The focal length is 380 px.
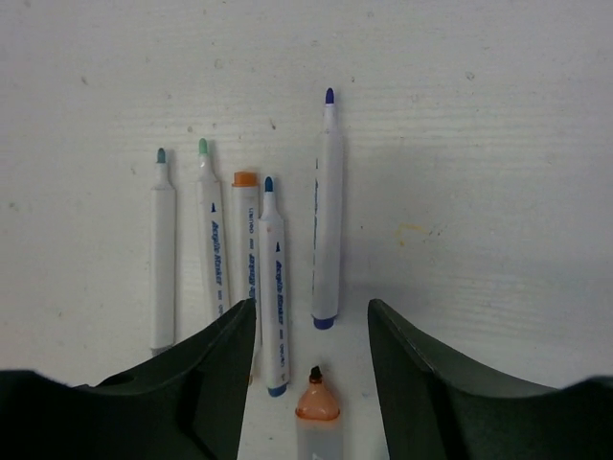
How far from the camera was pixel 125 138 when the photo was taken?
0.647 ft

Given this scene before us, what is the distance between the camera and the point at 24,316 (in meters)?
0.232

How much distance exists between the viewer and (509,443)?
5.2 cm

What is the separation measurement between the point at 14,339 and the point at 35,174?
0.109m

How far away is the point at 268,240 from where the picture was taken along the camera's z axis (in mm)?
180

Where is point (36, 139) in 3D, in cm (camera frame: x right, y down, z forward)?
(-15.5, -5.4, 20.8)

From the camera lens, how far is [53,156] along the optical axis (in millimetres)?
208

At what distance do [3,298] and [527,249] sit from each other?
0.299 m

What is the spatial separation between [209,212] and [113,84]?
0.085 meters

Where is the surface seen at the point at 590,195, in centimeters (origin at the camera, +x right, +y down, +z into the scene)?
(11.7, -1.7, 15.8)

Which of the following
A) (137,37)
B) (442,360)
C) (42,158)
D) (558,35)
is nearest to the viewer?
(442,360)

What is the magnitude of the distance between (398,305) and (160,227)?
126 mm

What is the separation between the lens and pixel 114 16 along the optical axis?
18.7 cm

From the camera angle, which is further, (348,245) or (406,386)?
(348,245)

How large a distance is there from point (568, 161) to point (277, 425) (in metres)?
0.194

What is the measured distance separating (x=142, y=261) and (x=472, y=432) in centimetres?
19.1

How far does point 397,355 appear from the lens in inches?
4.09

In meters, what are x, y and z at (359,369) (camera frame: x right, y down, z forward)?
(0.023, 0.068, 0.193)

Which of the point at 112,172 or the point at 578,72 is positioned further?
the point at 112,172

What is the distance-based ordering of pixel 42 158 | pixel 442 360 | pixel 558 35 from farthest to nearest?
pixel 42 158 > pixel 558 35 > pixel 442 360

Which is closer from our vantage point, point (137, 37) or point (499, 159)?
point (499, 159)

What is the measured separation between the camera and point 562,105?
0.154 meters

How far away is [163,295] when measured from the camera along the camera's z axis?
7.90 inches
